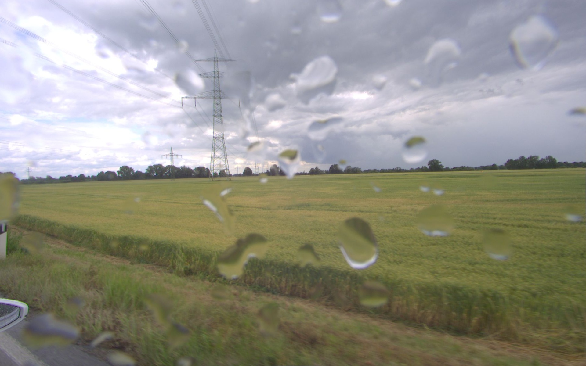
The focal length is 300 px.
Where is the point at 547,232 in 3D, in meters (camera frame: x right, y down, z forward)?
(9.36, 1.56, 11.05)

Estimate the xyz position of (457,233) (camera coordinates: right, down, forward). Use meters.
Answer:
(6.08, 1.59, 11.07)

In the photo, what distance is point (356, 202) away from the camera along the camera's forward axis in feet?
82.6

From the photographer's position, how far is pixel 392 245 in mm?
9232

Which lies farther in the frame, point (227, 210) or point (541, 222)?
point (227, 210)

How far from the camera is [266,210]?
68.1 feet

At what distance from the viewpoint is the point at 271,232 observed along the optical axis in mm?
12112

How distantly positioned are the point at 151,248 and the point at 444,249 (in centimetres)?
906

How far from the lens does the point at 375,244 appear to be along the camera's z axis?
957 cm

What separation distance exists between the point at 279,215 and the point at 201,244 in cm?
836

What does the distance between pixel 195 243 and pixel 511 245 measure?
955 centimetres

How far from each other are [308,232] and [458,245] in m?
5.24

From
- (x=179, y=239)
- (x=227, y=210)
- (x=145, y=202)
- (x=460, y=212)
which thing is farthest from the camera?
(x=145, y=202)

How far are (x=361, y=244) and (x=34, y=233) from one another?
1586 cm

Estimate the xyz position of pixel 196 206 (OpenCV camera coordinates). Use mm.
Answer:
(-8114, 1442, 25127)

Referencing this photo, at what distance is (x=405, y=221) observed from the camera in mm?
14690

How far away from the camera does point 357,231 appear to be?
1174 centimetres

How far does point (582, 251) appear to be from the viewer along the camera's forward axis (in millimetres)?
8074

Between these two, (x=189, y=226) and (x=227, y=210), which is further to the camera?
(x=227, y=210)

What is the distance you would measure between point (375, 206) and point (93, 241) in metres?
17.2

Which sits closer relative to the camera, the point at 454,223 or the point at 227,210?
the point at 454,223

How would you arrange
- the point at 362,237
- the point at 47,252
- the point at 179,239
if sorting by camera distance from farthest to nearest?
the point at 362,237
the point at 179,239
the point at 47,252

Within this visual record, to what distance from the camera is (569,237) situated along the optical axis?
10.1 metres
